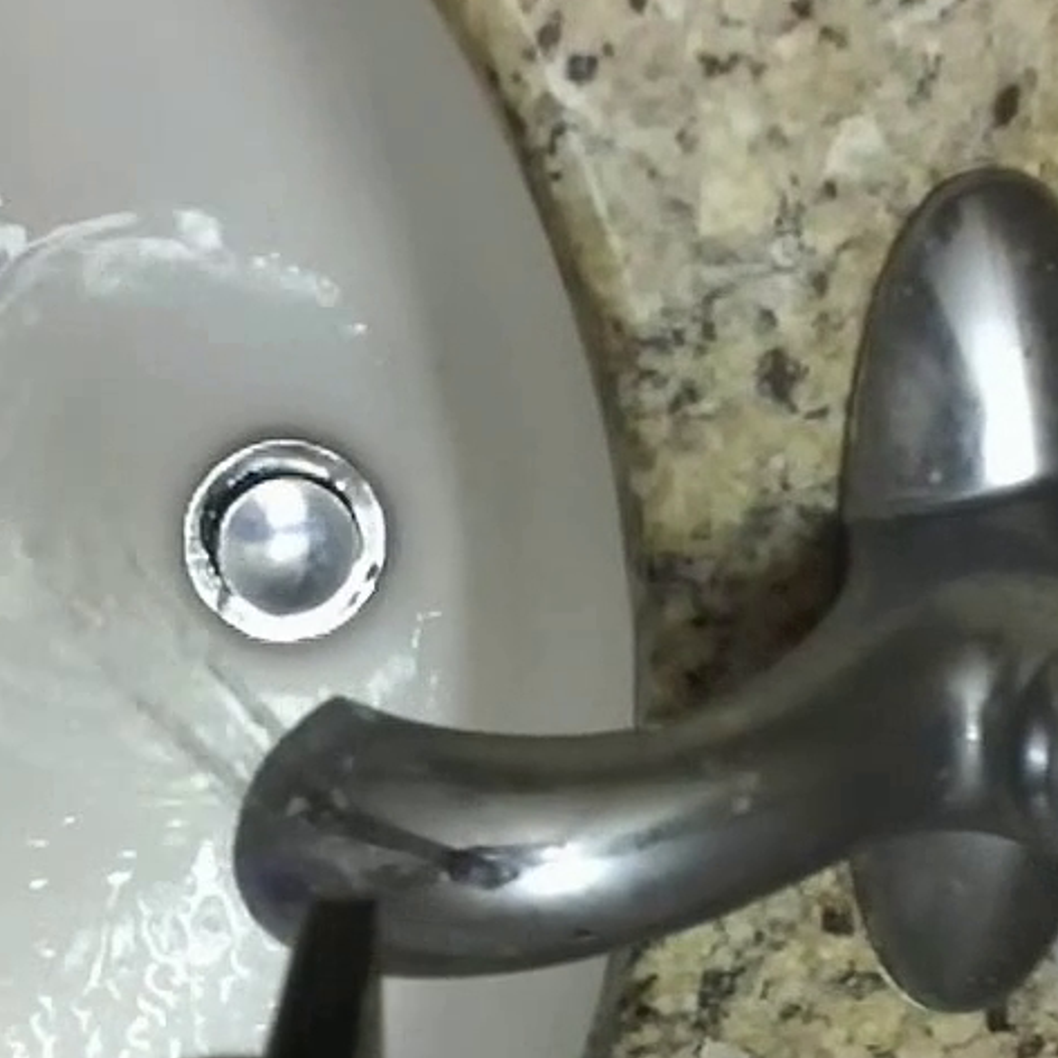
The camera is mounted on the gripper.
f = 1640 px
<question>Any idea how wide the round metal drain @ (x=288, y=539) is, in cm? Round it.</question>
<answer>Around 5 centimeters</answer>
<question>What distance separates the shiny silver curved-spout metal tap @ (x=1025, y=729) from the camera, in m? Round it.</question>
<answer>Around 0.25 meters</answer>
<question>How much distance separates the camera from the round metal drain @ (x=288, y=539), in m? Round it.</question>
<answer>Around 0.43 meters</answer>
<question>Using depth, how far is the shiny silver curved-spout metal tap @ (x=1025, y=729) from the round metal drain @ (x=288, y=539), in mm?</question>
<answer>Around 235 millimeters</answer>
